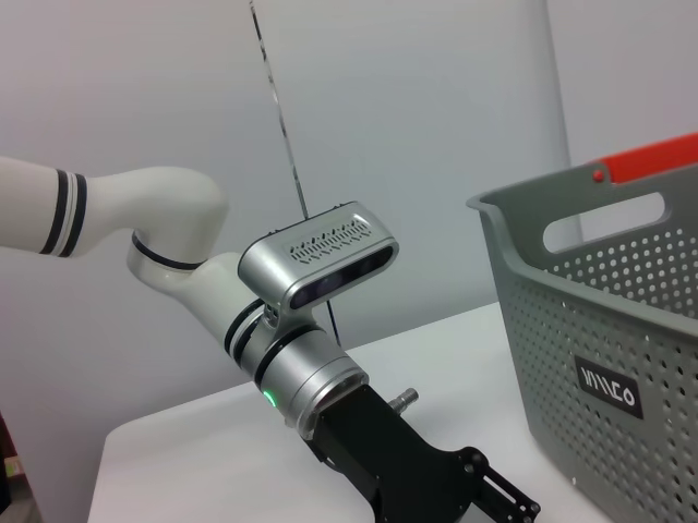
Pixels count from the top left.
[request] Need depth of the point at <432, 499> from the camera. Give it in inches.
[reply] It's roughly 16 in from the lens.
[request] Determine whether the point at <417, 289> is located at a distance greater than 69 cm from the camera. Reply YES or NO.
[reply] YES
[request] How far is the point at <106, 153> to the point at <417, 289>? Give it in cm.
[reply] I get 41 cm.
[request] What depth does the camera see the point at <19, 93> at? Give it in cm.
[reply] The depth is 71 cm.
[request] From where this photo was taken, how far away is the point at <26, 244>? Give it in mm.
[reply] The depth is 467 mm.
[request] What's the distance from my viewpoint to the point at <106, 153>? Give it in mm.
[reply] About 739 mm from the camera.
